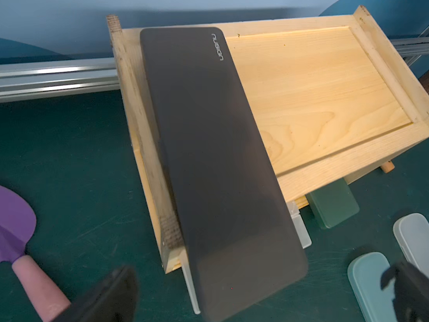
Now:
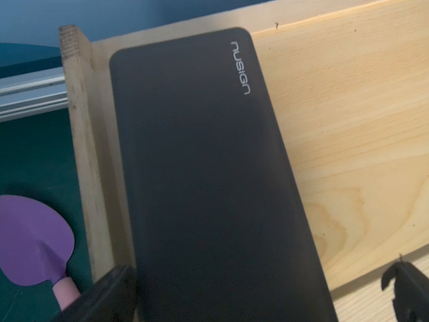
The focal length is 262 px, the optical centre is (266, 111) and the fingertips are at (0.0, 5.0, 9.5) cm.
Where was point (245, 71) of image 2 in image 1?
[220, 49]
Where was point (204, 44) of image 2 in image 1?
[196, 33]
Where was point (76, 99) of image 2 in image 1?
[122, 55]
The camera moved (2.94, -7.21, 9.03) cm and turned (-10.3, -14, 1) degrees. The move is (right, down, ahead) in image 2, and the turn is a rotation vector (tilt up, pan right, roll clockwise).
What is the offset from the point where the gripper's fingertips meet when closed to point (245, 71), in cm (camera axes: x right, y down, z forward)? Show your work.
In image 1: (220, 49)
Lens distortion: small
Corrected for the turn = (220, 49) rotated by (10.3, 14, -1) degrees = (282, -2)
Shift in y = -2 - 71 = -73 px
Pixels from centre = -2 - 111 = -113 px
Depth = (focal length × move down - pixels from centre × move ahead) / shift = (262 × (-7.21) - (-113) × 9.03) / (-73) = (-1889.02 - (-1020.39)) / (-73) = -868.63 / (-73) = 11.9 cm
Right of the camera = (x - centre x) × depth / focal length = (245 - 266) × 11.9 / 262 = -1.0 cm
Down from the camera = (y - centre y) × depth / focal length = (71 - 111) × 11.9 / 262 = -1.8 cm
From the fingertips = (right, down, depth) - fingertips = (-1.0, -1.8, 11.9) - (0.0, 5.0, 9.5) = (-1.0, -6.8, 2.4) cm
Between the fingers? no
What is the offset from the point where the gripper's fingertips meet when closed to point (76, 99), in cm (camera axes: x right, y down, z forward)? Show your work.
In image 1: (122, 55)
Lens distortion: small
Corrected for the turn = (122, 55) rotated by (10.3, 14, -1) degrees = (191, 13)
Shift in x = 191 - 76 = 115 px
Pixels from centre = 191 - 266 = -75 px
Depth = (focal length × move right - pixels from centre × move ahead) / shift = (262 × 2.94 - (-75) × 9.03) / 115 = (770.28 - (-677.25)) / 115 = 1447.53 / 115 = 12.6 cm
Right of the camera = (x - centre x) × depth / focal length = (76 - 266) × 12.6 / 262 = -9.1 cm
Down from the camera = (y - centre y) × depth / focal length = (99 - 111) × 12.6 / 262 = -0.6 cm
From the fingertips = (right, down, depth) - fingertips = (-9.1, -0.6, 12.6) - (0.0, 5.0, 9.5) = (-9.1, -5.6, 3.1) cm
Between the fingers? no
